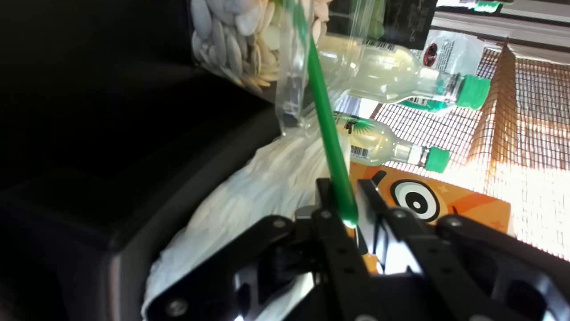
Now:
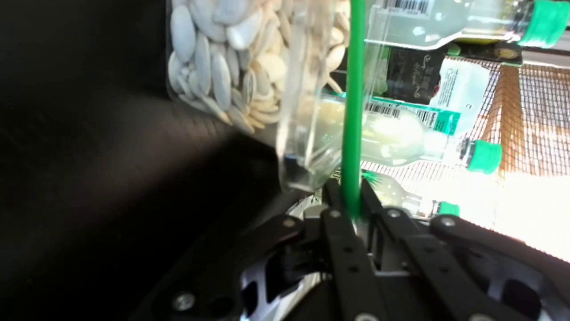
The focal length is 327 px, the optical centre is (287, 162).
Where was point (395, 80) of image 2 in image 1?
[391, 24]
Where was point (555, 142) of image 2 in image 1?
[548, 135]
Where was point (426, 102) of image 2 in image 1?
[421, 48]
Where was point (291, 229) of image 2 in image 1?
on the gripper
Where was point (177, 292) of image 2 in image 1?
on the gripper
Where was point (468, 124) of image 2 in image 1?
hidden
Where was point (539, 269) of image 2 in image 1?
on the gripper
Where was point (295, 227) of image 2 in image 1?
on the gripper
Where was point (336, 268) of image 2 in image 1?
on the gripper
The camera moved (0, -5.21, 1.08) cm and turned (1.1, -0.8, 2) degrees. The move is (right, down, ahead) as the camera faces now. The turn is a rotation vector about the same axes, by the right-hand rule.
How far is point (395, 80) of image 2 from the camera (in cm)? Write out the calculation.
Same point in image 1: (391, 24)
Lens distortion: small
Corrected for the turn = (391, 24) rotated by (-1.1, 0.8, -2) degrees = (390, 27)
Shift in y = 27 − 80 = -53 px
Pixels from centre = 27 − 162 = -135 px
Depth = (focal length × move down − pixels from centre × move ahead) / shift = (327 × (-5.21) − (-135) × 1.08) / (-53) = (-1703.67 − (-145.8)) / (-53) = -1557.87 / (-53) = 29.4 cm
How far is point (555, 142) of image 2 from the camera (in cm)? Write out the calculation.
Same point in image 1: (548, 135)
Lens distortion: small
Corrected for the turn = (548, 135) rotated by (-1.1, 0.8, -2) degrees = (554, 132)
Shift in y = 132 − 142 = -10 px
Pixels from centre = 132 − 162 = -30 px
Depth = (focal length × move down − pixels from centre × move ahead) / shift = (327 × (-5.21) − (-30) × 1.08) / (-10) = (-1703.67 − (-32.4)) / (-10) = -1671.27 / (-10) = 167.1 cm
